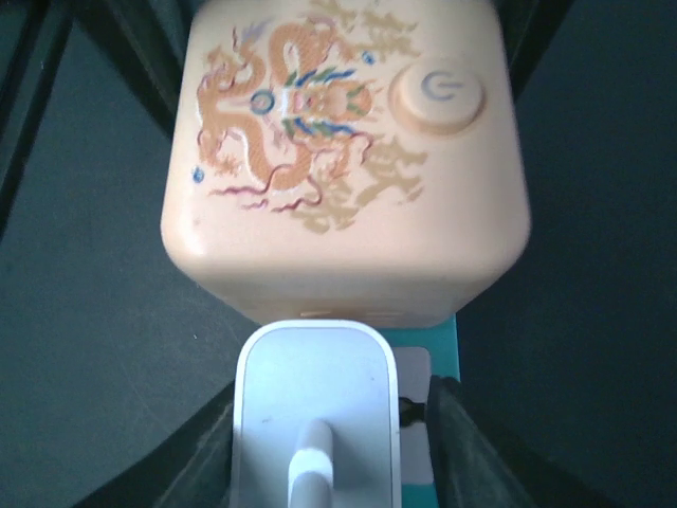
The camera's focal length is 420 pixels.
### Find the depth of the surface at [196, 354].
15.0 centimeters

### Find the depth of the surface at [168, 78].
7.9 centimeters

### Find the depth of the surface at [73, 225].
17.3 centimeters

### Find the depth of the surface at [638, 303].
13.6 centimeters

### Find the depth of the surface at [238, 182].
6.3 centimeters

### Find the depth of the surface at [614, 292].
13.8 centimeters

